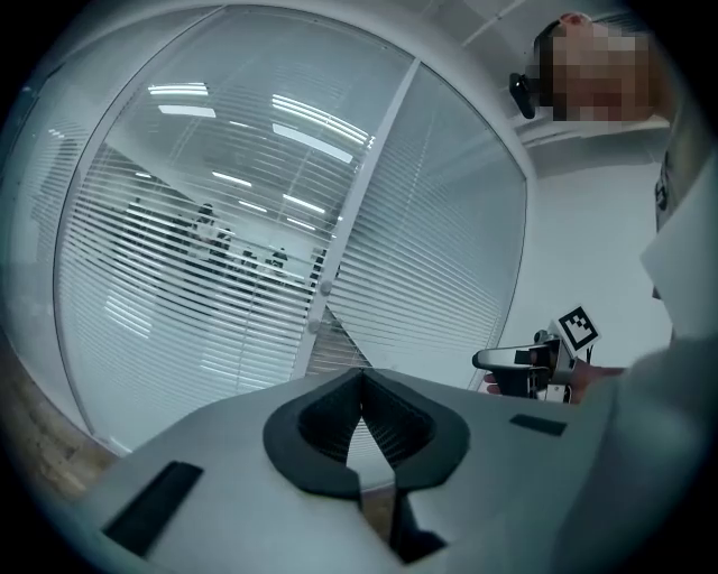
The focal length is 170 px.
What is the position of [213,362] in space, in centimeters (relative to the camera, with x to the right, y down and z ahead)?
(-39.1, 20.3, 34.4)

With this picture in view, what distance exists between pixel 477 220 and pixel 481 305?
39.3 centimetres

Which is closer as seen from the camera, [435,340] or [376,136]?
[376,136]

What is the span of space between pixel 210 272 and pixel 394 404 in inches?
17.95

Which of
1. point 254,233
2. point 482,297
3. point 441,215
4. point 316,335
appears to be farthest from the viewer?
point 482,297

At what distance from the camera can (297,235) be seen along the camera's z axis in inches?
15.41

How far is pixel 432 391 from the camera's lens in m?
0.07

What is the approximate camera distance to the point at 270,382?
1.343 feet

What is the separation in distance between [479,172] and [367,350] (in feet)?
3.04

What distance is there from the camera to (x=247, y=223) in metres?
0.34

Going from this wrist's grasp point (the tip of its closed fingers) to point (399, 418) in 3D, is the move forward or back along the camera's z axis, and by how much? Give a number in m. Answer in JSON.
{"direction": "back", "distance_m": 0.041}

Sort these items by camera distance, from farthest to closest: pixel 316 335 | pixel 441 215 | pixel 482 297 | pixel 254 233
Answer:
pixel 482 297 > pixel 441 215 > pixel 316 335 > pixel 254 233

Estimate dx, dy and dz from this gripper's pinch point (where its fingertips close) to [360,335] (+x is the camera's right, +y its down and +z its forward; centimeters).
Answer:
(-0.7, 9.2, 38.0)

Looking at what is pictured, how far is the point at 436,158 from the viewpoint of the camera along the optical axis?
0.52 meters

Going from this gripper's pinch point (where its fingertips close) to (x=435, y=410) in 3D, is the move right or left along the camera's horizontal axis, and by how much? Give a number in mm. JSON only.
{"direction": "right", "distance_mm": 22}

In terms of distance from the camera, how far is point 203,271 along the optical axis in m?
0.31

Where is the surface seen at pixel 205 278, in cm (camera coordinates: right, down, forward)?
(-36.7, -2.0, 31.9)

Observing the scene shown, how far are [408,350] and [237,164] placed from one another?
0.76m

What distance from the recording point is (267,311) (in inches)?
15.19

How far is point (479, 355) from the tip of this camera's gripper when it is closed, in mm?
197

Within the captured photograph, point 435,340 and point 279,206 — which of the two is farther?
point 435,340

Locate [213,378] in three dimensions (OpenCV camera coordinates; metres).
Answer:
(-0.406, 0.254, 0.345)

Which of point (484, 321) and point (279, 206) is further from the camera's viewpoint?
point (484, 321)

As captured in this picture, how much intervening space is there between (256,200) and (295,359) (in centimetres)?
41.8

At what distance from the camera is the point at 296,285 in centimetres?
40.5

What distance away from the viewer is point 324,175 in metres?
0.39

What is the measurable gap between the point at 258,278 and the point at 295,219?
17.0 centimetres
